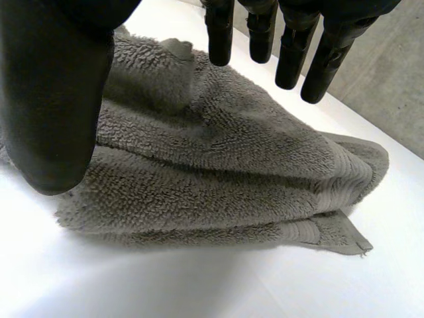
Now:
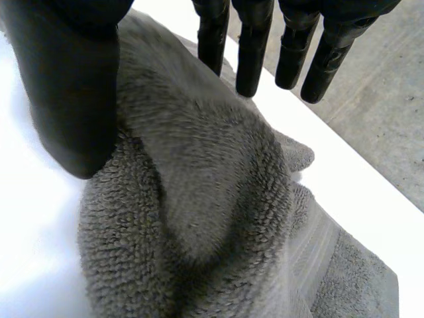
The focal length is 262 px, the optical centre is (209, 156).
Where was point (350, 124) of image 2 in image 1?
[367, 99]
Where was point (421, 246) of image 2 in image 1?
out of view
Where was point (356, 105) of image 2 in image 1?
[372, 77]
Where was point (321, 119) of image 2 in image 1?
[334, 97]
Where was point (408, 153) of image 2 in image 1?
out of view
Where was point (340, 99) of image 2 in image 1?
[352, 72]
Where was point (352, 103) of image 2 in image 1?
[366, 75]
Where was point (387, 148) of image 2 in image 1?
[411, 119]
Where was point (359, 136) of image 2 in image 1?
[378, 110]
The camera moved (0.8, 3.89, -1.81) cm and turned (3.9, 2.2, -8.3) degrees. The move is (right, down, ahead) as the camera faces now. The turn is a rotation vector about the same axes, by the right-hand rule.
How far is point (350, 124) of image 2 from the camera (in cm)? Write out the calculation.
Match in image 1: (367, 99)
Lens distortion: small
Corrected for the turn = (367, 99) rotated by (-3.9, -2.2, 8.3) degrees = (357, 140)
Disparity in y = 140 - 124 = 16 px
Pixels from centre = 140 - 156 = -16 px
Depth = (focal length * move down - pixels from centre * move ahead) / disparity = (262 * 3.89 - (-16) * (-1.81)) / 16 = (1019.18 - 28.96) / 16 = 990.22 / 16 = 61.9 cm
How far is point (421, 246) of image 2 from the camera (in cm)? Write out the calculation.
Match in image 1: out of view, so can't triangulate
Depth by eye ~ 40.6 cm
